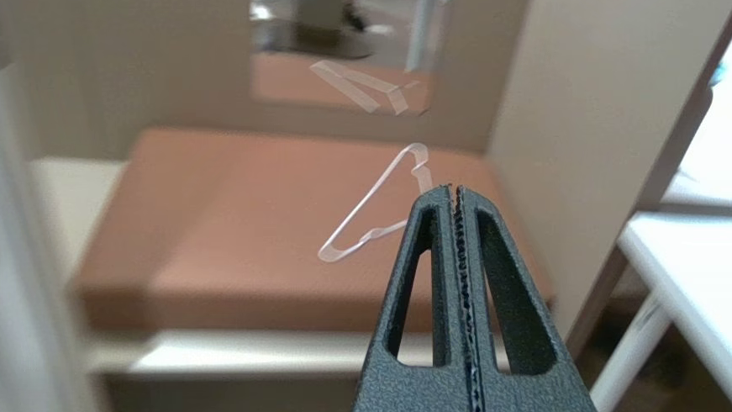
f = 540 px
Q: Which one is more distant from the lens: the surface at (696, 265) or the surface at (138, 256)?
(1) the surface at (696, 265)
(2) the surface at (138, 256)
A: (2) the surface at (138, 256)
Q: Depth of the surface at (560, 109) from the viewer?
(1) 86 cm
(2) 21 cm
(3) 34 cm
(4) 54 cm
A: (1) 86 cm
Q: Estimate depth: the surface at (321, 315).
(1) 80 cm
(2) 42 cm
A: (1) 80 cm
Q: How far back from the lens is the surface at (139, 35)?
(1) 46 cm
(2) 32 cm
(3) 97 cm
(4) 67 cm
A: (3) 97 cm
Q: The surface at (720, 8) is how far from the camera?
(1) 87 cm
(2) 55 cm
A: (2) 55 cm
